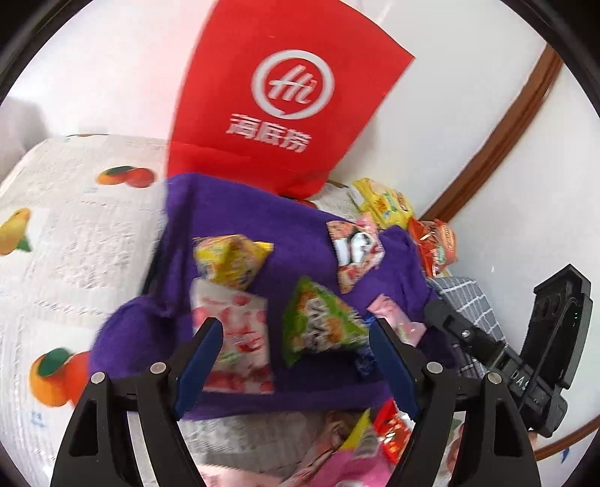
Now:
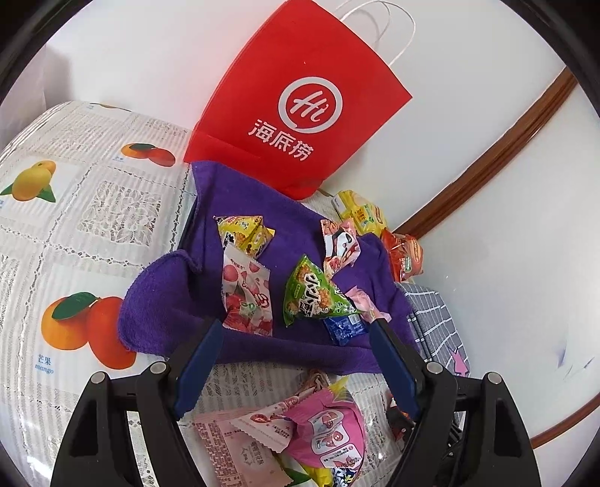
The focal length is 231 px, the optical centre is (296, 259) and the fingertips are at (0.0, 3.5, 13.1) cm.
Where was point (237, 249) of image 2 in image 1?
[212, 283]
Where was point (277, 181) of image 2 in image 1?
[275, 181]
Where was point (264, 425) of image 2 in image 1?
out of view
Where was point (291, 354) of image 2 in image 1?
[295, 405]
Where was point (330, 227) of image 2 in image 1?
[341, 229]
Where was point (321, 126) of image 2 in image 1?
[312, 107]
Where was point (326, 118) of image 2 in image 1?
[316, 97]
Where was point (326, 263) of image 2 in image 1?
[341, 273]
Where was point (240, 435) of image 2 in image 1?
out of view
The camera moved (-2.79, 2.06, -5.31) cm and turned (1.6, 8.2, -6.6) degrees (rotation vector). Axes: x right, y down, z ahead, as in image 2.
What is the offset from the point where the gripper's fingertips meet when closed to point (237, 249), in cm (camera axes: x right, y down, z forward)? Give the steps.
In image 1: (212, 283)
Lens distortion: small
Without the rotation = (212, 283) rotated by (-1.6, -8.2, 6.6) degrees = (169, 279)
Shift in x = 169 - 237 = -68 px
Pixels from centre = 169 - 296 = -127 px
Depth = (focal length · move right - pixels from centre · move ahead) / shift = (231 · (-2.79) - (-127) · (-5.31)) / (-68) = (-644.49 - 674.37) / (-68) = -1318.86 / (-68) = 19.4 cm
Right of the camera = (x - centre x) · depth / focal length = (237 - 296) · 19.4 / 231 = -5.0 cm
Down from the camera = (y - centre y) · depth / focal length = (249 - 259) · 19.4 / 231 = -0.8 cm
From the fingertips = (right, down, depth) - fingertips = (-5.0, -0.8, 19.4) - (0.0, 3.5, 13.1) = (-5.0, -4.3, 6.3) cm
Between the fingers? no
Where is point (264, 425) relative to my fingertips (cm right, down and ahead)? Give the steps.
In image 1: out of view, so can't triangulate
Depth by eye ≈ 12.0 cm
Right of the camera ≈ -2.1 cm
Down from the camera ≈ 10.7 cm
From the fingertips = (right, down, depth) - fingertips = (-2.1, 10.7, 12.0) - (0.0, 3.5, 13.1) = (-2.1, 7.2, -1.1) cm
Between the fingers? no
